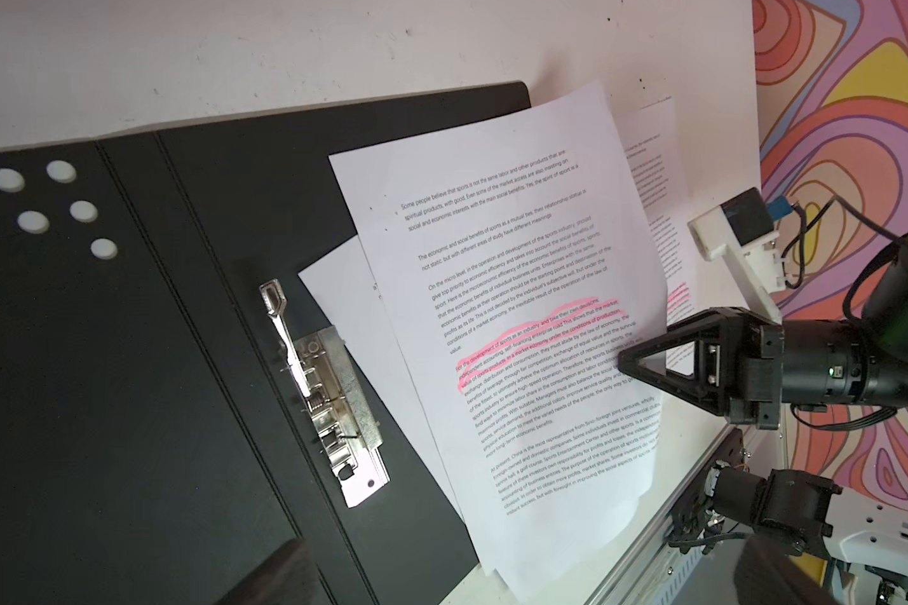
Operator: To slide the black strip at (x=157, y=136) toward the silver metal clip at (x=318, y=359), which way do I push it, left or right, from the camera's view?
Robot: Right
Operator: If the image were spun a whole turn in its own plane, would the silver metal clip lie to the right or left of the black strip?
Robot: Right
